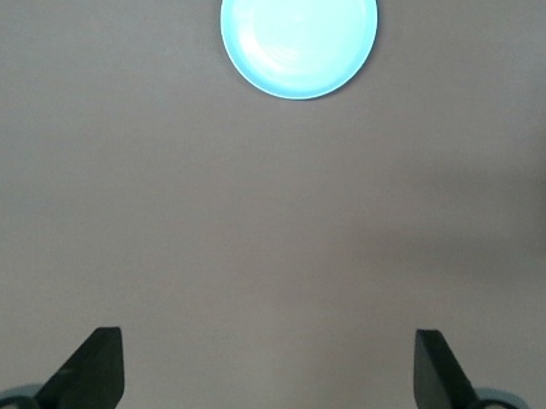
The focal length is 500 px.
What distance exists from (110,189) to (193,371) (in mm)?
272

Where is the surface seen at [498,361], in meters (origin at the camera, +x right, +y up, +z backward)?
(0.293, -0.203, -0.641)

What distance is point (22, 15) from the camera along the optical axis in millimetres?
628

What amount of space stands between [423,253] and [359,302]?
104mm

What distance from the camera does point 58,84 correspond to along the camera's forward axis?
641 mm

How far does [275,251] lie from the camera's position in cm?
64.9

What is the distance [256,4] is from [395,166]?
260 mm

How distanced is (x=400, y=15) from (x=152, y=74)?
0.314 meters

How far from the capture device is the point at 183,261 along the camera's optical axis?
66.9 centimetres

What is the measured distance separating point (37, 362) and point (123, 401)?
13.4cm

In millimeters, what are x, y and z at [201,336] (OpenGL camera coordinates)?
(-96, -178, -689)

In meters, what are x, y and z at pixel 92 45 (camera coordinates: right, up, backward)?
(-0.227, 0.202, -0.624)

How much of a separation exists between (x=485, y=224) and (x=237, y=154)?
12.70 inches

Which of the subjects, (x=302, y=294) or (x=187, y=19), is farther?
(x=302, y=294)

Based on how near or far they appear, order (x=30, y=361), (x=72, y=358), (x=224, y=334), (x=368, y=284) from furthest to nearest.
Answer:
1. (x=30, y=361)
2. (x=224, y=334)
3. (x=368, y=284)
4. (x=72, y=358)

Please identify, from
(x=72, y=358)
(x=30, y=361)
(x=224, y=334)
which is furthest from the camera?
(x=30, y=361)

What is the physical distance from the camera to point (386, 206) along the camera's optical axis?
2.026 feet

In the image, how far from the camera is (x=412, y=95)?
0.585m

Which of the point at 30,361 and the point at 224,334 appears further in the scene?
the point at 30,361

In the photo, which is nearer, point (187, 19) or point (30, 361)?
point (187, 19)

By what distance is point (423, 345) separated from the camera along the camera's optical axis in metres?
0.145

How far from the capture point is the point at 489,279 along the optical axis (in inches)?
24.39

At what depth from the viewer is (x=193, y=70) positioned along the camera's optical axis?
24.18 inches
